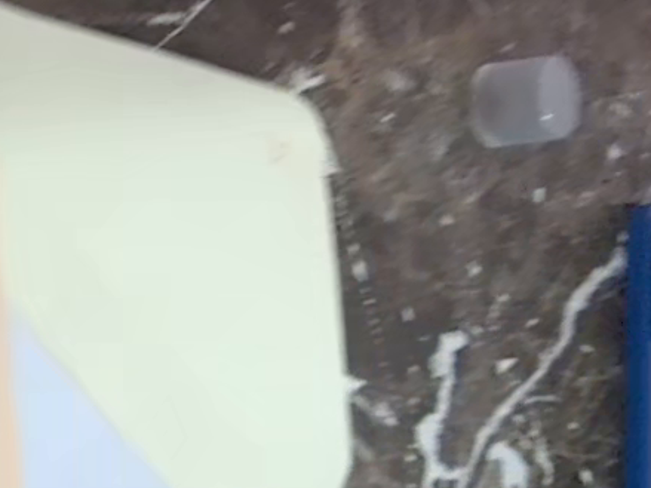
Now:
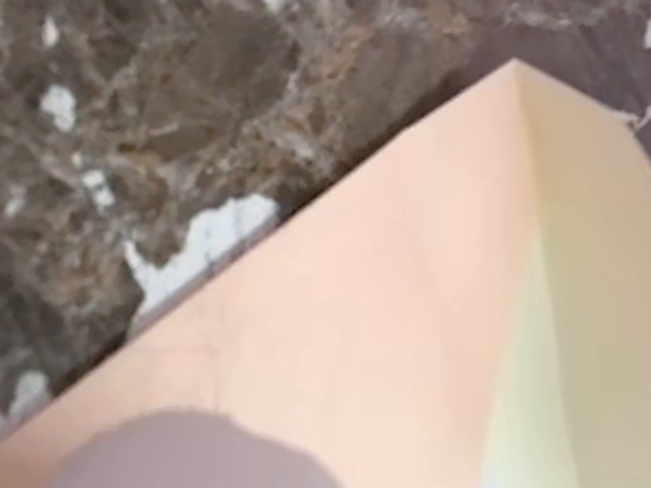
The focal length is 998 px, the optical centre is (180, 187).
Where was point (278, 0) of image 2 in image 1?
out of view
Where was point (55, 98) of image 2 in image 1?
out of view
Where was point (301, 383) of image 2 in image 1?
out of view
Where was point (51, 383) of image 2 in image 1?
out of view
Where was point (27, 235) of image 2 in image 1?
out of view
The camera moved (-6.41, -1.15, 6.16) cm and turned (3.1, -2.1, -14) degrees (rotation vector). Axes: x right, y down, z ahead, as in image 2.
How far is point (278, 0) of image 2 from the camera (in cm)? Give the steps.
Match in image 1: out of view, so can't triangulate
Depth by eye ~ 11.4 cm
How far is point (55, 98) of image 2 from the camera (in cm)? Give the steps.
Match in image 1: out of view, so can't triangulate
Depth by eye ~ 9.5 cm
